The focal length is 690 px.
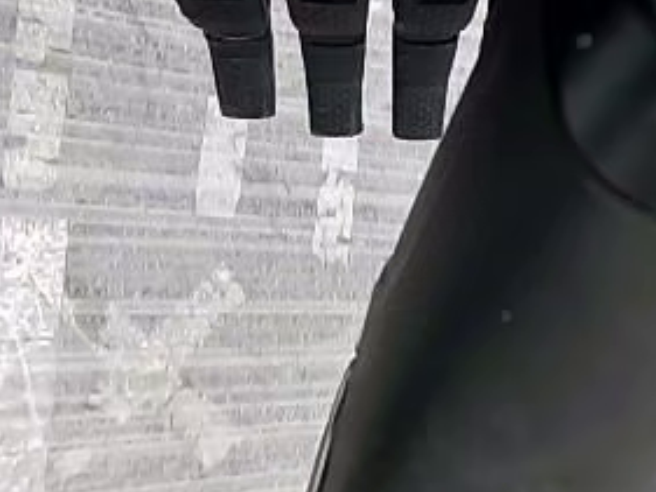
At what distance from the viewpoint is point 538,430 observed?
6.2 centimetres

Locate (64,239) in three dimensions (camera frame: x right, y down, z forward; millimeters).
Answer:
(-212, -8, 589)

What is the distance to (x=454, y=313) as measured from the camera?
0.199 feet

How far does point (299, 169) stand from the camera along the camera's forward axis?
66.2cm

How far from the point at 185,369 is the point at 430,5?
55.7 cm

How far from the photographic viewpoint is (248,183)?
644 millimetres

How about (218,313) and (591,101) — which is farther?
(218,313)

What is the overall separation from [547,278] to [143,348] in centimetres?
59.7

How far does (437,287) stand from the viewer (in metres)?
0.06

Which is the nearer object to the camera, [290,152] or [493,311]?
[493,311]

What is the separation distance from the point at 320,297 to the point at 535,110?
2.071 feet

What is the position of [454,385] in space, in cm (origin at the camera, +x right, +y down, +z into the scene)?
(1.2, 1.2, 6.3)

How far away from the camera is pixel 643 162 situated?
4.6 cm

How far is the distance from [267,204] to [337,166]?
80mm

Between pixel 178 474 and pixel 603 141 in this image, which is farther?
pixel 178 474

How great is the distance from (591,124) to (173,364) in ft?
2.00

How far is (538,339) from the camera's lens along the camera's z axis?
0.06m

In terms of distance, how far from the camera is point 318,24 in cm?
12.5

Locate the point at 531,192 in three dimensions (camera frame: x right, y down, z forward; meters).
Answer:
(0.016, -0.004, 0.052)

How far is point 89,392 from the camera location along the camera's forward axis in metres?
0.61
